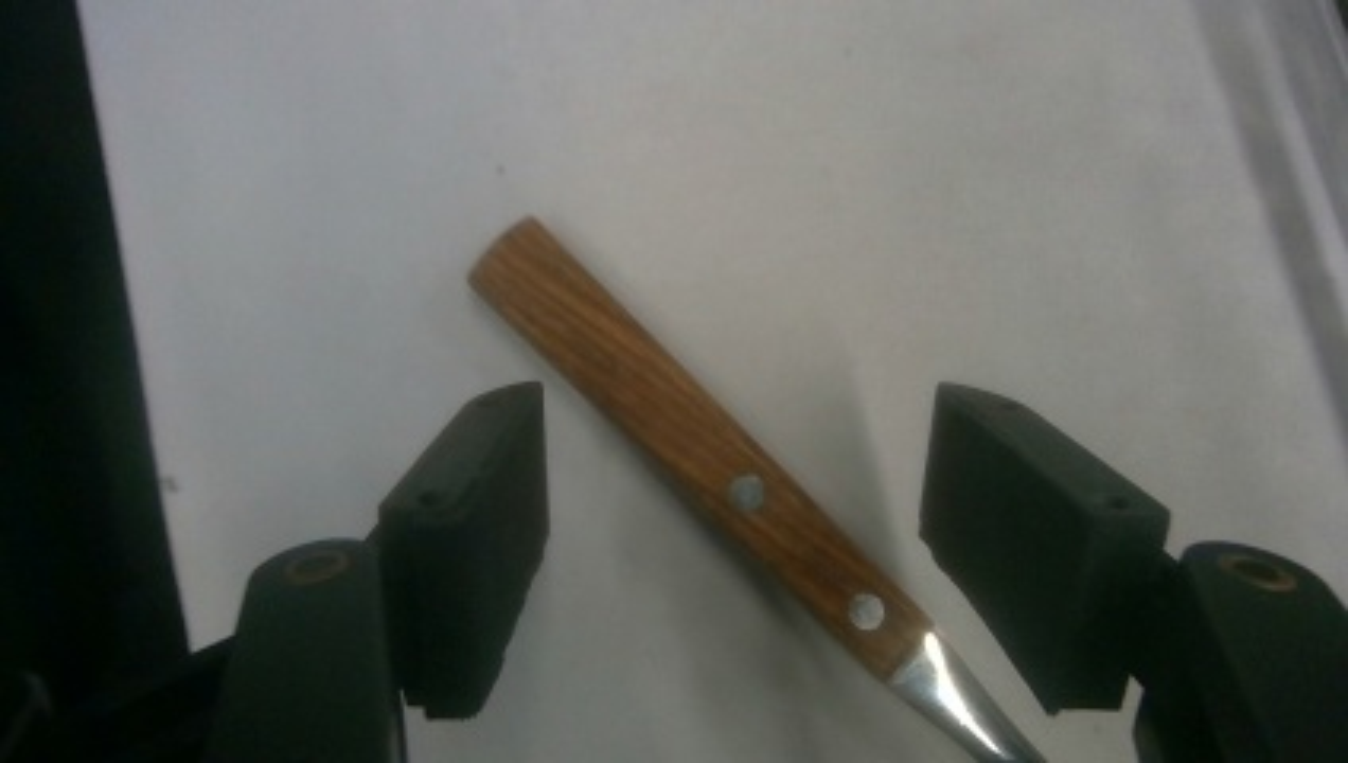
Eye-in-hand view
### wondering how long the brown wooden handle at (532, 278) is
Estimated 10.3 centimeters.

